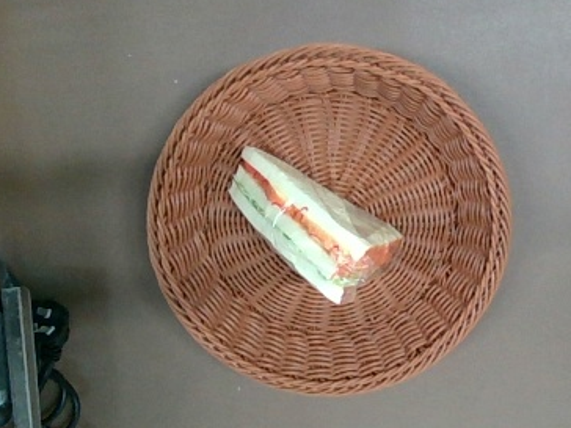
Tell me how far into the scene the surface at column 87, row 171 sits, measured from the camera.
approx. 0.550 m
Find the distance between the surface at column 146, row 353 and the camera.
approx. 0.588 m
Please report the distance between the lens and the basket at column 193, row 282.
approx. 0.527 m
what depth is the surface at column 259, row 253 at
approx. 0.543 m
So how far away from us is the surface at column 226, row 97 in this picture?
approx. 0.472 m
So is the surface at column 499, row 63 further from the camera than 0.9 m, would you say?
no
What's the camera depth reading for the surface at column 369, row 21?
approx. 0.502 m
